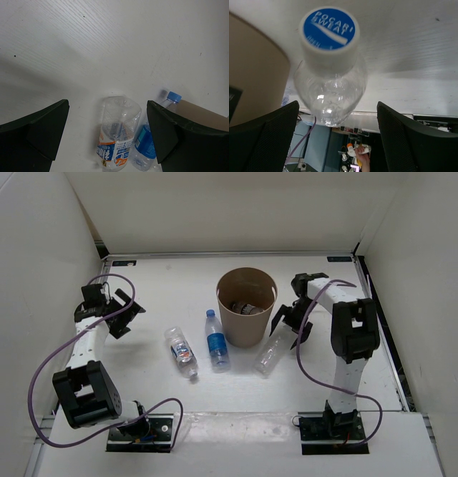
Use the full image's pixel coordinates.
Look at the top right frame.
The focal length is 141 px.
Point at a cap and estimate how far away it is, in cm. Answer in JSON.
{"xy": [328, 32], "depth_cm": 6.4}
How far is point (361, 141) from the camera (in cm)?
104.4
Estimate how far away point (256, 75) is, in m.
0.12
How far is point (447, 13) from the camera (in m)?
0.08
